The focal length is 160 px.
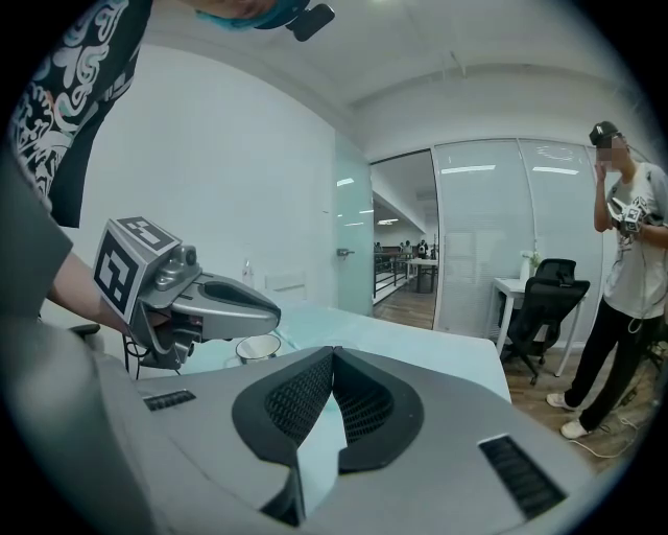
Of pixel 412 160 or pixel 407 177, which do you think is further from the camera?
pixel 407 177

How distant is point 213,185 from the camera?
73.5cm

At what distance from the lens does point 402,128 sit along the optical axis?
5.394 ft

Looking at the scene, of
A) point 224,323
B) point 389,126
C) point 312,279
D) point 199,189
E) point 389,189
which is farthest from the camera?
point 389,189

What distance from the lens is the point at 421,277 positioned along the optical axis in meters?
3.548

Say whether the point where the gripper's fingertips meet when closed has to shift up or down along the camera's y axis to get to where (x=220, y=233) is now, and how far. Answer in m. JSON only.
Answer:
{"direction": "up", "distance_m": 0.254}

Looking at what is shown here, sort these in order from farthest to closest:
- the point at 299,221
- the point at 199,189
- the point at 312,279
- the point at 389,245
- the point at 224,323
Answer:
1. the point at 389,245
2. the point at 312,279
3. the point at 299,221
4. the point at 199,189
5. the point at 224,323

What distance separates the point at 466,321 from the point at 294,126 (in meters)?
2.661

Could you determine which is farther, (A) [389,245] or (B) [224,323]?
(A) [389,245]

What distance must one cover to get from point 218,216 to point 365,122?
8.351 ft

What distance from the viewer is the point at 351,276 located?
180.1 cm

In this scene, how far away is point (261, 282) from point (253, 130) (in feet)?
3.642

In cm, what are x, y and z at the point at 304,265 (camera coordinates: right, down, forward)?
(-25.4, -1.4, 129.5)

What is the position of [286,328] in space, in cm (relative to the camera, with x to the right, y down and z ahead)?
(-16.1, 20.4, 49.7)

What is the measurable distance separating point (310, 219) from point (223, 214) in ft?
2.270

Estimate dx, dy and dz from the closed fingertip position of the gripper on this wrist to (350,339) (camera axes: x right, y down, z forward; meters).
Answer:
(0.052, 0.156, 0.330)

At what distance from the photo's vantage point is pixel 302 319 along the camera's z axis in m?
0.574

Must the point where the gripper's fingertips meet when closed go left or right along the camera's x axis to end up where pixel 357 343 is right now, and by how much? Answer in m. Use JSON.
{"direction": "right", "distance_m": 0.070}

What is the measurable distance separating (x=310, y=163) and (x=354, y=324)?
1.392m

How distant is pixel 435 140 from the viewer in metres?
1.441

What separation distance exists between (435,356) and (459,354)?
66 mm

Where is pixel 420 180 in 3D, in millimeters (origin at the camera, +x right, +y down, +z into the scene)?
(1229, -1260, 1946)

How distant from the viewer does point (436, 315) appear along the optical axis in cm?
168.0

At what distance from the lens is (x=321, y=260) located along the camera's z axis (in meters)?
1.445

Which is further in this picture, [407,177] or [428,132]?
[407,177]

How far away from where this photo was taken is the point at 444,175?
4.825 ft

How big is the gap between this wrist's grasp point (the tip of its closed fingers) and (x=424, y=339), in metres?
0.423
